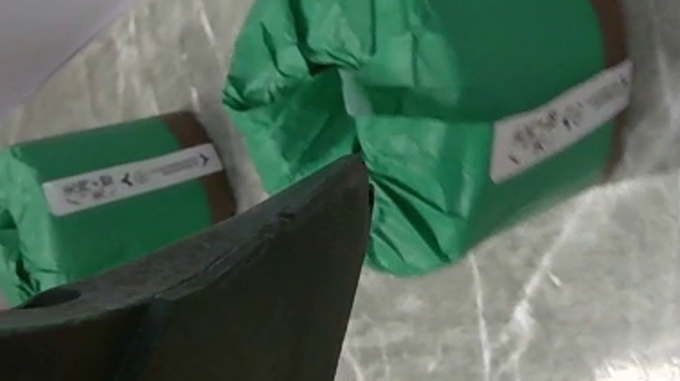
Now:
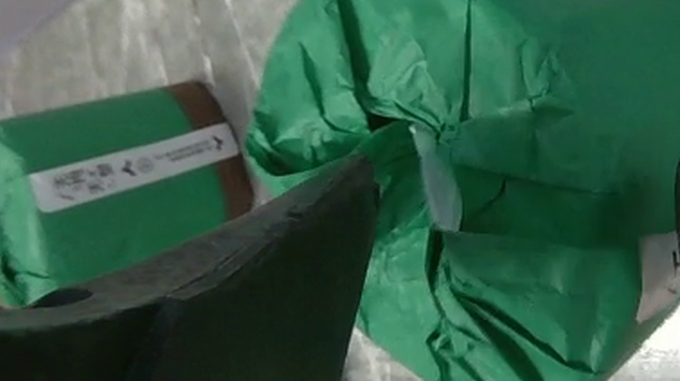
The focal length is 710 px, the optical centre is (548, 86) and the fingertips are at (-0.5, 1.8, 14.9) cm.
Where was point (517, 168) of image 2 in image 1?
[405, 80]
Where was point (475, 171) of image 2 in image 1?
[380, 88]
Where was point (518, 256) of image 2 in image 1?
[407, 134]
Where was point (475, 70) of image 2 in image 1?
[378, 19]
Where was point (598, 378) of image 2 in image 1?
[472, 231]
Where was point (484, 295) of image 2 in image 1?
[388, 171]
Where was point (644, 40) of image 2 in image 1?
out of view
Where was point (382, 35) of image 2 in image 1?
[315, 3]
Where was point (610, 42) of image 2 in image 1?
out of view
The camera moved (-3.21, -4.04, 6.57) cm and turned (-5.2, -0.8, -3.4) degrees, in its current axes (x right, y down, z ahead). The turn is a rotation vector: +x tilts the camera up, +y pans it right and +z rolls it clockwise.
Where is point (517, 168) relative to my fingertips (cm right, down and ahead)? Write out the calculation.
Match in image 1: (405, 80)
Lens distortion: small
Without the rotation = (405, 80) rotated by (5.2, 0.8, 3.4) degrees = (417, 7)
Disparity in y = 7 − 168 = -161 px
Pixels from centre = 7 − 86 = -79 px
Depth = (focal length × move down − pixels from centre × move ahead) ÷ disparity = (710 × (-4.04) − (-79) × 6.57) ÷ (-161) = (-2868.4 − (-519.03)) ÷ (-161) = -2349.37 ÷ (-161) = 14.6 cm
Right of the camera = (x − centre x) × depth ÷ focal length = (517 − 548) × 14.6 ÷ 710 = -0.6 cm
Down from the camera = (y − centre y) × depth ÷ focal length = (168 − 86) × 14.6 ÷ 710 = 1.7 cm
From the fingertips = (right, down, depth) − fingertips = (-0.6, 1.7, 14.6) − (-0.5, 1.8, 14.9) = (-0.1, -0.1, -0.3) cm
Between the fingers? yes
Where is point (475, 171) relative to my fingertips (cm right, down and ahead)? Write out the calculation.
Match in image 1: (380, 88)
Lens distortion: small
Without the rotation = (380, 88) rotated by (5.2, 0.8, 3.4) degrees = (392, 14)
Disparity in y = 14 − 171 = -157 px
Pixels from centre = 14 − 86 = -72 px
Depth = (focal length × move down − pixels from centre × move ahead) ÷ disparity = (710 × (-4.04) − (-72) × 6.57) ÷ (-157) = (-2868.4 − (-473.04)) ÷ (-157) = -2395.36 ÷ (-157) = 15.3 cm
Right of the camera = (x − centre x) × depth ÷ focal length = (475 − 548) × 15.3 ÷ 710 = -1.6 cm
Down from the camera = (y − centre y) × depth ÷ focal length = (171 − 86) × 15.3 ÷ 710 = 1.8 cm
From the fingertips = (right, down, depth) − fingertips = (-1.6, 1.8, 15.3) − (-0.5, 1.8, 14.9) = (-1.1, 0.0, 0.4) cm
Between the fingers? yes
